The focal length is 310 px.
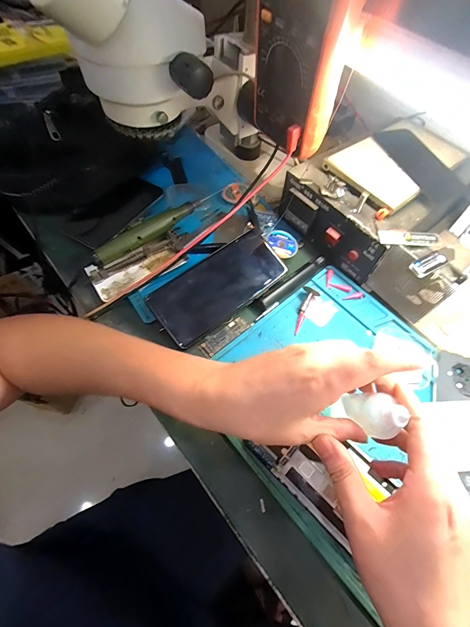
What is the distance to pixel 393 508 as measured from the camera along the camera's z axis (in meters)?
0.194

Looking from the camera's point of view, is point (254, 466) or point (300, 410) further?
point (254, 466)

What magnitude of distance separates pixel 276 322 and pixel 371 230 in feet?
0.504

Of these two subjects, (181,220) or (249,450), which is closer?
(249,450)

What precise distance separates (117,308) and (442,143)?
1.596ft

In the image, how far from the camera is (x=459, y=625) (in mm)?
169

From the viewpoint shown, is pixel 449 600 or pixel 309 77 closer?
pixel 449 600

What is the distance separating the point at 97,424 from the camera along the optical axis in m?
1.038

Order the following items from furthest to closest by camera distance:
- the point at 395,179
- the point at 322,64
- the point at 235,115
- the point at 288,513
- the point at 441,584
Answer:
1. the point at 235,115
2. the point at 395,179
3. the point at 288,513
4. the point at 322,64
5. the point at 441,584

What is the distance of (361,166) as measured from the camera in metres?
0.368

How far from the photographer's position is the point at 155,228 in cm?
39.5

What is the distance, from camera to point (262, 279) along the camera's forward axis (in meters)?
0.378

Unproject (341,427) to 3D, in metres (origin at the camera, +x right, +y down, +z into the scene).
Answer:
(0.086, 0.088, 0.238)

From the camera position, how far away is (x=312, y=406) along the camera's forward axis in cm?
21.0

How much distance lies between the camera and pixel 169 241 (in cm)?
40.8

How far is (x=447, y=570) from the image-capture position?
170 millimetres

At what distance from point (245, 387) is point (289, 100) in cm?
27.0

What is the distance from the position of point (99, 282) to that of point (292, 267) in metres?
0.244

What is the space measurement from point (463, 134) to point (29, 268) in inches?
47.37

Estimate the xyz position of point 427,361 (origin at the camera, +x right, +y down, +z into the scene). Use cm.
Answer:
(22.1, 5.4, 33.5)

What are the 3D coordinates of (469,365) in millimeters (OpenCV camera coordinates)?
(273, 59, 337)

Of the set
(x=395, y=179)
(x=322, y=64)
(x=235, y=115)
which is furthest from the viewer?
(x=235, y=115)

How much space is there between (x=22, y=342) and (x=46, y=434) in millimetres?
851
